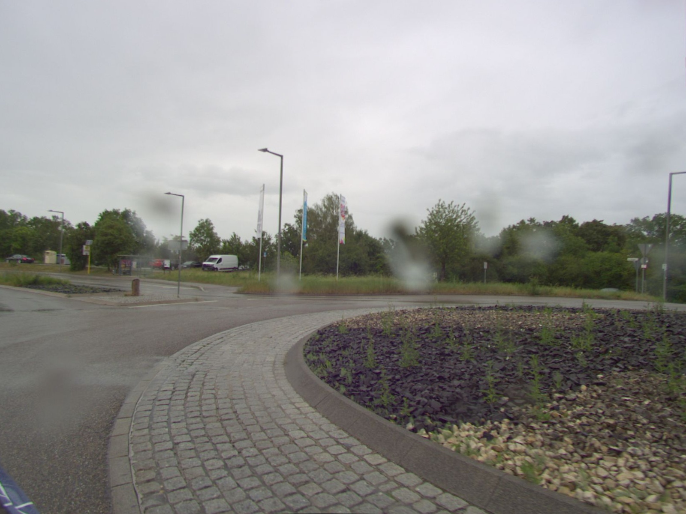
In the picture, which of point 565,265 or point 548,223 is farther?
point 548,223

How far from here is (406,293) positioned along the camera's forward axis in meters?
25.1

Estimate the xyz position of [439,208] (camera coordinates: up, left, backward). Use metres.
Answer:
(3.95, -8.05, -36.00)

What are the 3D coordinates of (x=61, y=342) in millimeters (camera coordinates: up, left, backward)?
(-1697, 5782, -8594)

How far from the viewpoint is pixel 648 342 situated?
20.9 ft

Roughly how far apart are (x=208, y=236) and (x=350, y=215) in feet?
65.7

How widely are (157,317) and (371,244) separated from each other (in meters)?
54.1

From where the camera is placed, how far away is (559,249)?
59.1 meters

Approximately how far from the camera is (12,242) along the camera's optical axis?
75760 mm

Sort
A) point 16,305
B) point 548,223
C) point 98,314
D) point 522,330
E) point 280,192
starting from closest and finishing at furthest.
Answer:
point 522,330
point 98,314
point 16,305
point 280,192
point 548,223

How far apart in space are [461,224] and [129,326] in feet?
93.6

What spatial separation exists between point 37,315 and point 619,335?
16247mm

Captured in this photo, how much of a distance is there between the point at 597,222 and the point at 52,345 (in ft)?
272

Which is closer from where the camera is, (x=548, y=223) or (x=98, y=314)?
(x=98, y=314)

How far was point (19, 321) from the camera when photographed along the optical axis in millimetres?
11949

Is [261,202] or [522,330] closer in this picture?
[522,330]

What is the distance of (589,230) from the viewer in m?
73.6

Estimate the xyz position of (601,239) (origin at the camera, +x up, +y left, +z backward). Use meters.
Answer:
(2.83, -42.55, -72.10)

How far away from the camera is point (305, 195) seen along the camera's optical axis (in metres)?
35.9

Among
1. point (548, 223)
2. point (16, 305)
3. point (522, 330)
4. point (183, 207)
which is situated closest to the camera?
point (522, 330)

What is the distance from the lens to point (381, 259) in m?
62.0

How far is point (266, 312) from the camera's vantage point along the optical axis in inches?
569

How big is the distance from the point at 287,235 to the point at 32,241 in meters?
43.7
